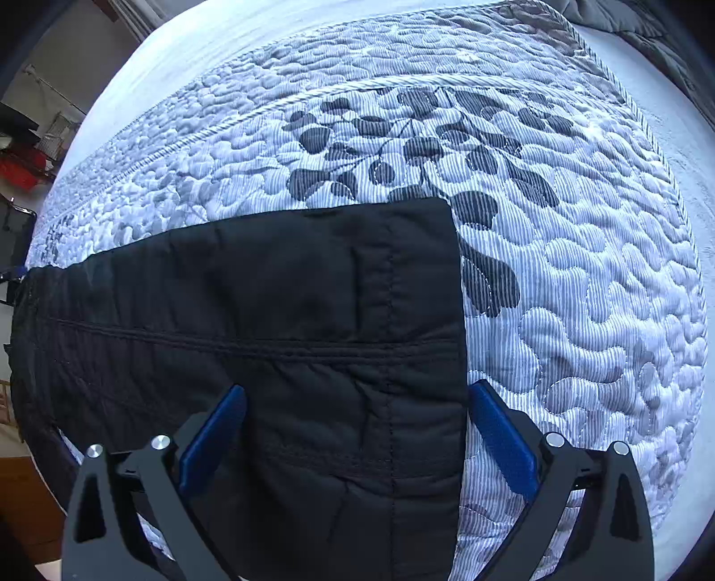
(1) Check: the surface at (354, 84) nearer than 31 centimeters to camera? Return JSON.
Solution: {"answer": true}
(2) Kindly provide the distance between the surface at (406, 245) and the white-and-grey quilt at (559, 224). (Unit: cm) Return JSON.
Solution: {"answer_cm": 7.8}
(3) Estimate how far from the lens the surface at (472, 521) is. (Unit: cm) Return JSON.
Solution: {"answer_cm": 8.4}
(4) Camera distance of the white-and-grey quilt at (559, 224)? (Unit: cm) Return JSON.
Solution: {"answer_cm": 10.0}
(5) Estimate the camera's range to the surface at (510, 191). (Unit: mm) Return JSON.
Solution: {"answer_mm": 109}
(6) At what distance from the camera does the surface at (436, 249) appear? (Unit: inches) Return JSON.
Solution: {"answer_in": 4.0}
